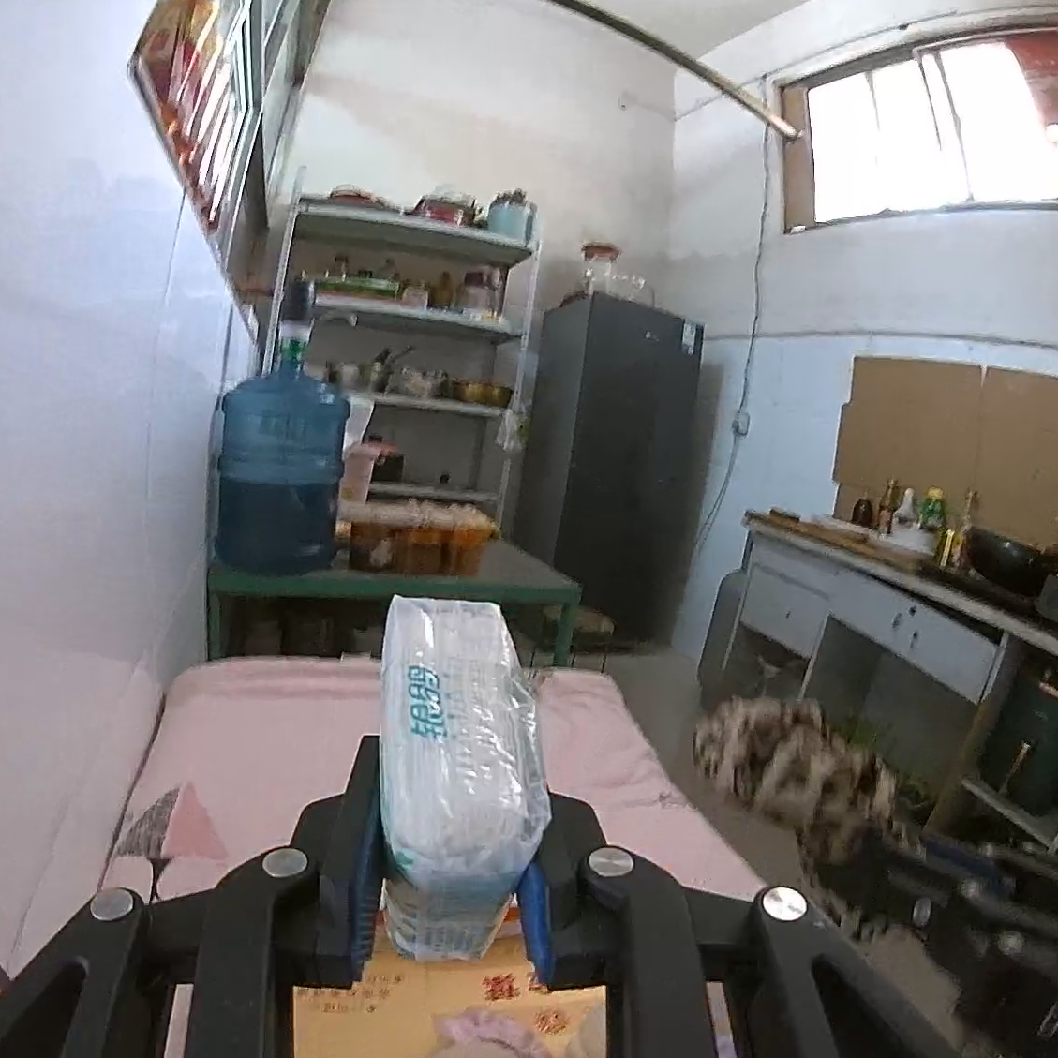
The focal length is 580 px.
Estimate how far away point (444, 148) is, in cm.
203.8
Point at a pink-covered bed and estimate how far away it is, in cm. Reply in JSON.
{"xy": [289, 726], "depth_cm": 57.1}
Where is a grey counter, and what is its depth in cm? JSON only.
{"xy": [877, 604], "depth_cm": 106.6}
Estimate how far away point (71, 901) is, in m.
0.279
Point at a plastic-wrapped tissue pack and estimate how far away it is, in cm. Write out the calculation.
Pixel: (451, 764)
Edges: (378, 779), (544, 776)
Size in pixels = sqrt((544 - 378)^2 + (779 - 776)^2) = 166 px
Real size: about 2.6 cm
Distance = focal length * real size / size in pixels = 580 * 2.6 / 166 = 9.1 cm
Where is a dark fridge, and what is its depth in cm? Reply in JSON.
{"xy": [611, 454], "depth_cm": 219.7}
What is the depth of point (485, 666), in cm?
10.1
